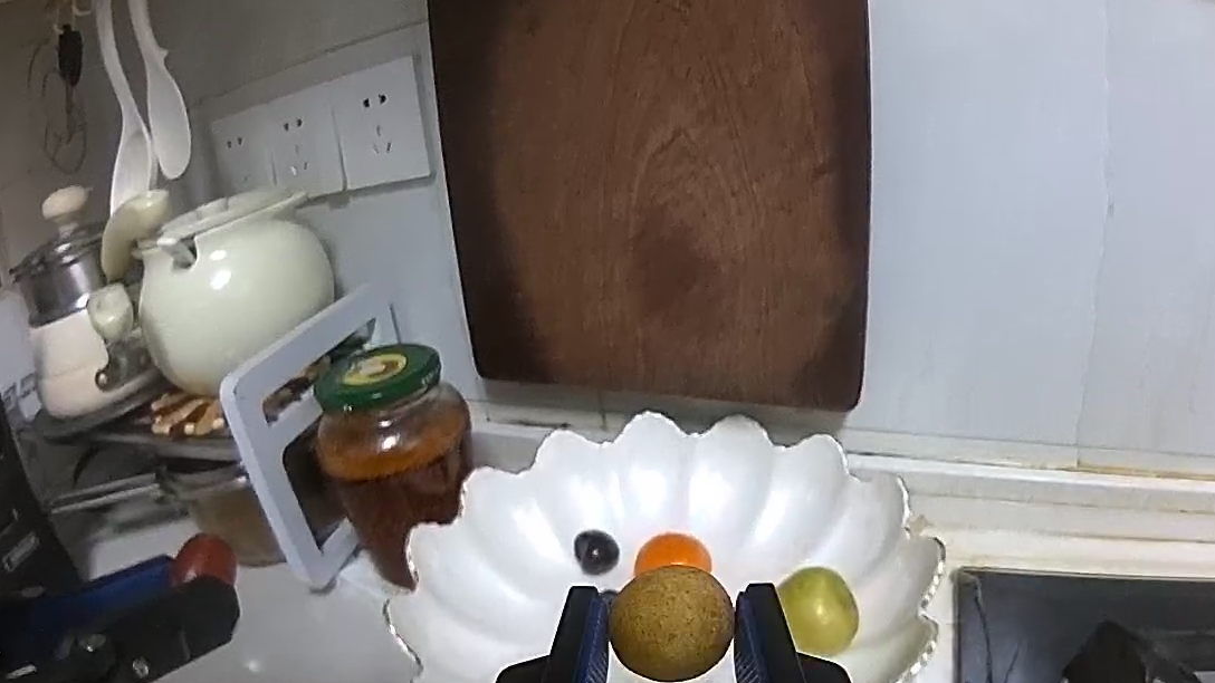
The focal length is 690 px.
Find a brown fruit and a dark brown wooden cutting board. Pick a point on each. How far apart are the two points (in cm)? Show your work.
Brown fruit: pixel (669, 616), depth ≈ 11.2 cm
Dark brown wooden cutting board: pixel (650, 47), depth ≈ 33.9 cm
Offset in the image plane ≈ 23.7 cm
Depth offset = 33.9 − 11.2 = 22.7 cm
Distance = √(offset in the image plane² + depth offset²) = √(23.7² + 22.7²) = 32.8 cm
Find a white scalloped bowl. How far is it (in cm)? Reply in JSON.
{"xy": [768, 510], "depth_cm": 43.9}
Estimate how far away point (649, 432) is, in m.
0.461
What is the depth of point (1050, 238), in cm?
34.6
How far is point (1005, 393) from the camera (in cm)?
40.1
